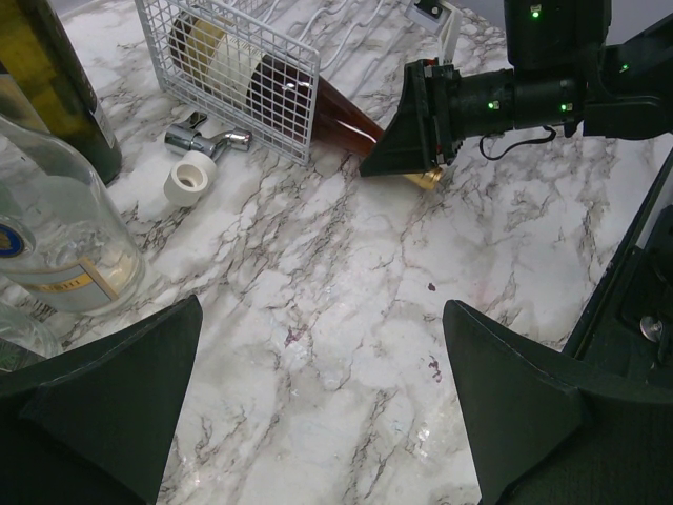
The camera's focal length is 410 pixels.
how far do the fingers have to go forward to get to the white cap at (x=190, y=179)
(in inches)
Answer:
9.0 in
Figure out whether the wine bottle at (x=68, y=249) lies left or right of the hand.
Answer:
Left
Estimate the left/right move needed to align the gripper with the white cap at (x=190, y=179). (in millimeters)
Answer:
136 mm left
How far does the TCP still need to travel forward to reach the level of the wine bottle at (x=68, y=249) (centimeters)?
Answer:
9.6 cm
